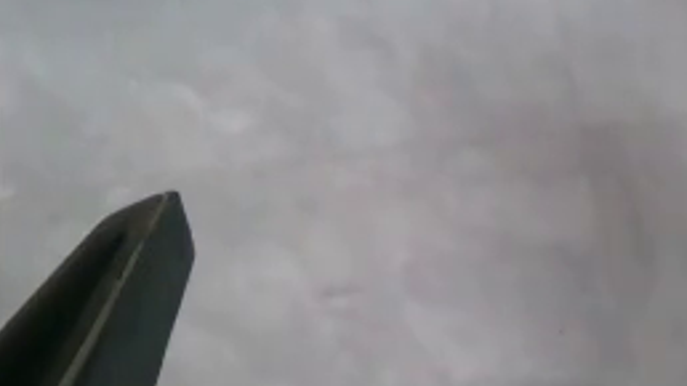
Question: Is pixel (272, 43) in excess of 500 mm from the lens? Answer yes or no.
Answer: yes

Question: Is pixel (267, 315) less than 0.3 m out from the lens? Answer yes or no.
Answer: no

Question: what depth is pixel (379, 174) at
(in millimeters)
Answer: It's about 802 mm away.

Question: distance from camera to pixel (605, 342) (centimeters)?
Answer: Depth: 74.6 cm.

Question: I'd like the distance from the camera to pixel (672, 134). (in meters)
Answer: Estimated at 0.808 m.

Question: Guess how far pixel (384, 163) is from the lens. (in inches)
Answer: The camera is 31.7 in from pixel (384, 163).

